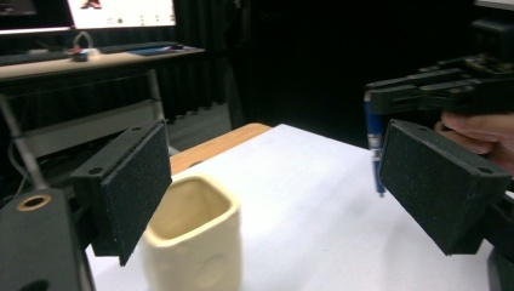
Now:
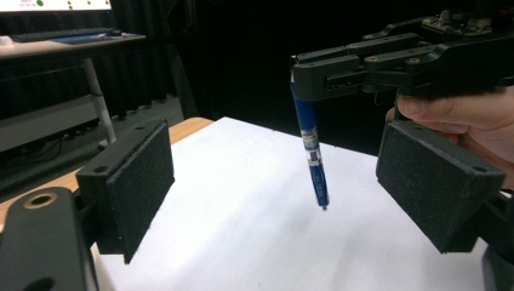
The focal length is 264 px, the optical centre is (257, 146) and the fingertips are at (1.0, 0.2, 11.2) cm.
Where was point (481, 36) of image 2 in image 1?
[507, 75]
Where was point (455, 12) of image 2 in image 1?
[488, 55]
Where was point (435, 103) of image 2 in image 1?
[471, 119]
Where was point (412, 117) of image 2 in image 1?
[454, 128]
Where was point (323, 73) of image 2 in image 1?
[389, 96]
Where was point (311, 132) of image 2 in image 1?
[378, 135]
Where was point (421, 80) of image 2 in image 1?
[460, 103]
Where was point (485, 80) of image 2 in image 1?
[510, 104]
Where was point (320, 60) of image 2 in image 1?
[388, 87]
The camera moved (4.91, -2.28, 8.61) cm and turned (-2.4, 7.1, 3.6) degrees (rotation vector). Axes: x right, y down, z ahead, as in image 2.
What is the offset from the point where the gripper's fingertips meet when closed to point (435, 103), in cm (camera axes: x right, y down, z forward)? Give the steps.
Same point in image 1: (471, 119)
Lens distortion: small, but there's too little parallax to triangulate reliably
Estimated depth ≈ 16.0 cm
Right of the camera = (x − centre x) × depth ÷ focal length = (435 − 257) × 16.0 ÷ 264 = 10.8 cm
Down from the camera = (y − centre y) × depth ÷ focal length = (103 − 146) × 16.0 ÷ 264 = -2.6 cm
Offset = (right, down, depth) − fingertips = (10.8, -2.6, 16.0) − (1.0, 0.2, 11.2) = (9.8, -2.8, 4.8) cm
Between the fingers? no
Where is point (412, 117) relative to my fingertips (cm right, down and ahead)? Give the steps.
Same point in image 1: (454, 128)
Lens distortion: small
Without the rotation = (454, 128) rotated by (2.4, -7.1, -3.6) degrees = (406, 108)
Disparity in y = 108 − 117 = -9 px, too small to triangulate
Estimated depth ≈ 16.8 cm
Right of the camera = (x − centre x) × depth ÷ focal length = (412 − 257) × 16.8 ÷ 264 = 9.9 cm
Down from the camera = (y − centre y) × depth ÷ focal length = (117 − 146) × 16.8 ÷ 264 = -1.8 cm
Offset = (right, down, depth) − fingertips = (9.9, -1.8, 16.8) − (1.0, 0.2, 11.2) = (8.9, -2.0, 5.6) cm
Between the fingers? no
